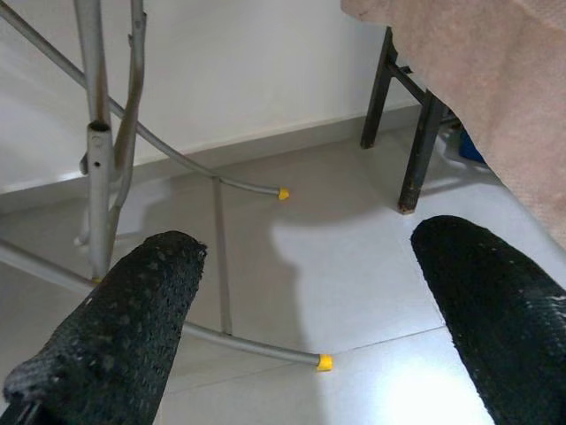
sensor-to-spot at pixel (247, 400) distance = 679 millimeters.
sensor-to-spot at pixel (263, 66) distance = 918 millimeters.
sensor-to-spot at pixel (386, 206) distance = 940 millimeters.
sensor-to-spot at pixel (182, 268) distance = 85 millimeters.
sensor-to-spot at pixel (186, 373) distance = 724 millimeters.
